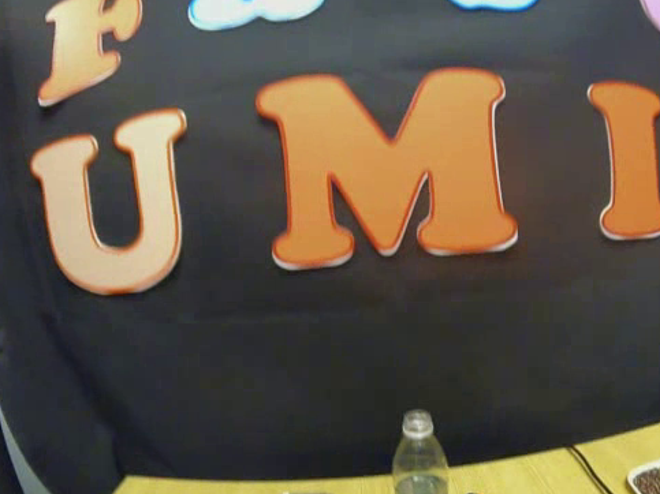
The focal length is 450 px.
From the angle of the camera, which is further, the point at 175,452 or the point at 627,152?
the point at 175,452

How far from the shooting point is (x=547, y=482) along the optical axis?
0.422 meters

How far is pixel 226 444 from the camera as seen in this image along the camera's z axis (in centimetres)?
63.9

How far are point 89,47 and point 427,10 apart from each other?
1.380 ft

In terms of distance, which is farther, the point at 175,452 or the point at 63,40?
the point at 175,452

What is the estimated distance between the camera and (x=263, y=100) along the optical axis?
0.477 meters

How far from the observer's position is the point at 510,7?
0.428 m

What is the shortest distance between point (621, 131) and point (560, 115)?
9.7 cm

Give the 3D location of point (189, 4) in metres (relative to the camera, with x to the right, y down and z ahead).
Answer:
(-0.169, -0.336, 0.431)

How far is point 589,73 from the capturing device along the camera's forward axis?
1.467ft

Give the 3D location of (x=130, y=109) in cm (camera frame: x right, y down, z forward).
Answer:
(-24.5, -19.9, 47.8)

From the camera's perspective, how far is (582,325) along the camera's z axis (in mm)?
554

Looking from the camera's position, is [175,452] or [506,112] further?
[175,452]

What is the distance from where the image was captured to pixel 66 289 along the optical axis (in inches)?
22.52

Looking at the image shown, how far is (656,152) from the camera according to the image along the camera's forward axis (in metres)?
0.470

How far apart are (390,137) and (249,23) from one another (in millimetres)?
228

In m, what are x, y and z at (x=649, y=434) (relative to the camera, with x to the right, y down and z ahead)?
(0.474, 0.298, 0.459)

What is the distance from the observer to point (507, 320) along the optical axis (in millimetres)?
556

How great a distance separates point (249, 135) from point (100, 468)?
717 mm

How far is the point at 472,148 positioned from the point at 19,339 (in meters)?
0.765

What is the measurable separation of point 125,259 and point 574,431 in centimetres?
78.3
